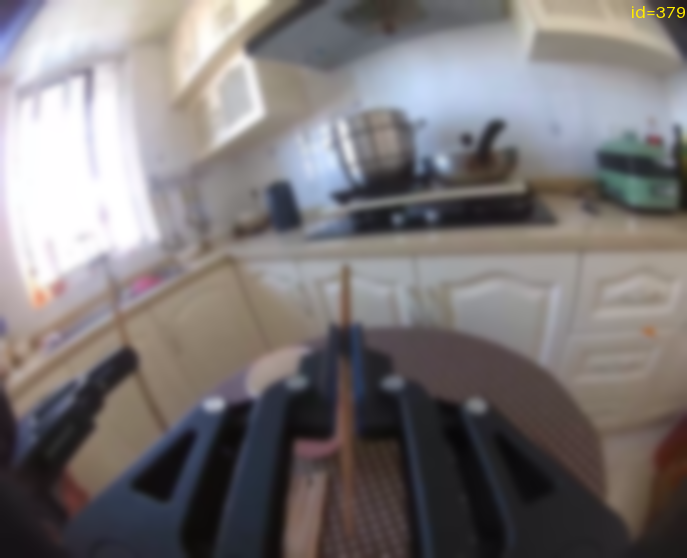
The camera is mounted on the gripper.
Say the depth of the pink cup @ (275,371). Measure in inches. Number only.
10.8
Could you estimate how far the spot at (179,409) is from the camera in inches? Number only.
32.2
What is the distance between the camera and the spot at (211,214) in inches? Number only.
60.8
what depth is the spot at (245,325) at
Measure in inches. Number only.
45.2
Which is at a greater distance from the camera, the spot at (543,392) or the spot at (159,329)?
spot at (159,329)
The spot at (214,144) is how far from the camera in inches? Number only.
50.2
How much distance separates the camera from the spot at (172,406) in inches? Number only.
31.2
